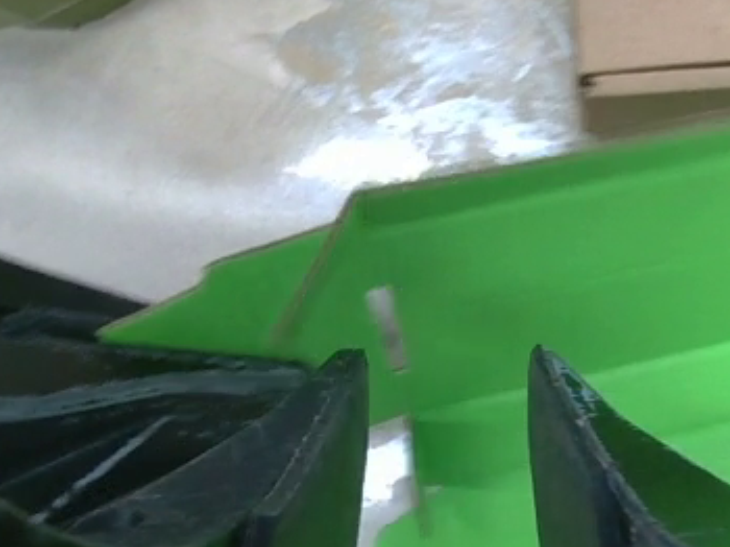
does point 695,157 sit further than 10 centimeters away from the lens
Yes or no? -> yes
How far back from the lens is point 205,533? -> roughly 6.9 centimeters
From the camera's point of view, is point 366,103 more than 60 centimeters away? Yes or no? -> no
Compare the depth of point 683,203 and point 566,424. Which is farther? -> point 683,203
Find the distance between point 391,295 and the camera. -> roughly 17.1 centimeters
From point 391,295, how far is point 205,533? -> roughly 10.5 centimeters
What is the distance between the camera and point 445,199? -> roughly 14.6 centimeters
